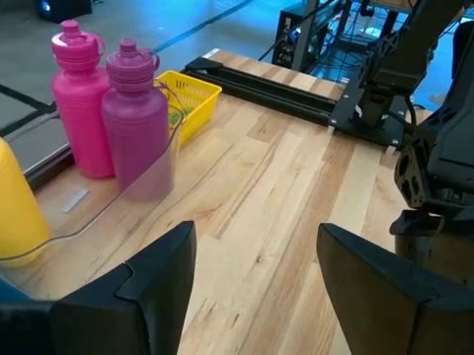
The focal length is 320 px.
What horizontal-and-vertical displacement aligns the gripper with the magenta bottle at (x=82, y=79), in inches? A rough figure will do. Tell me briefly.
=> Shift 7 inches left and 2 inches up.
Where's the purple bottle at (x=134, y=102) relative to you, gripper frame, all three ways, in inches? A rough figure will do. Tell me briefly.
=> To get to the purple bottle at (x=134, y=102): 4 inches left, 1 inch up and 10 inches forward.
By how much should the gripper move forward to bring its tips level with the magenta bottle at (x=82, y=79), in inches? A rough figure will do. Tell me briefly.
=> I'd say 11 inches.
